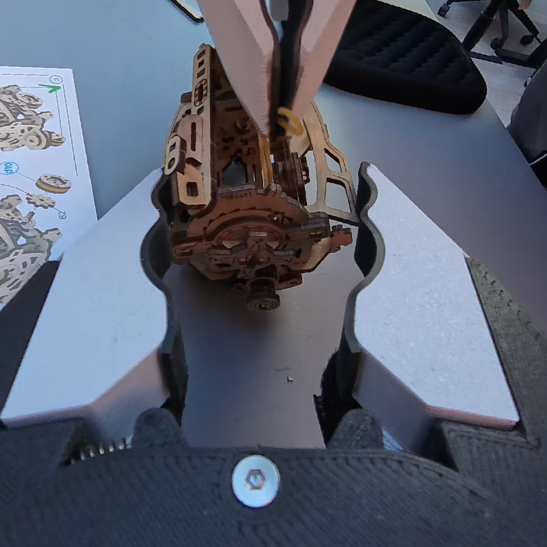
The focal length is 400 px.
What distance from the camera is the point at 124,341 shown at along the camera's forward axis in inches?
2.98

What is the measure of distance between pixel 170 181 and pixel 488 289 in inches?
3.53

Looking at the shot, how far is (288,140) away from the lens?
138 millimetres

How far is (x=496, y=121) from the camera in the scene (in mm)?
332

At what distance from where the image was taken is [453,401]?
0.222 feet

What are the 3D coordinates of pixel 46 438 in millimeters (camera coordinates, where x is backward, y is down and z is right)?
(-64, 23, -33)

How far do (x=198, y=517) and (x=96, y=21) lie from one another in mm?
278

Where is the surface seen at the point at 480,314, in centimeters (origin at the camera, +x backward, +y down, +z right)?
(-8.0, 0.7, 4.0)

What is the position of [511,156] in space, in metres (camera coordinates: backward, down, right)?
(-0.314, -0.098, 0.193)

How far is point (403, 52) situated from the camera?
0.986 ft

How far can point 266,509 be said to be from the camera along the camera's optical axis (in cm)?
5.4

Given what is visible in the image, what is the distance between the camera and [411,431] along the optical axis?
7.0cm

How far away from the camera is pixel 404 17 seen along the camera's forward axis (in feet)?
1.092

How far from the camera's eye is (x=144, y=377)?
7.3 centimetres

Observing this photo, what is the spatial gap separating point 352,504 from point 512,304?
5.2cm

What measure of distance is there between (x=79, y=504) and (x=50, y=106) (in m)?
0.200
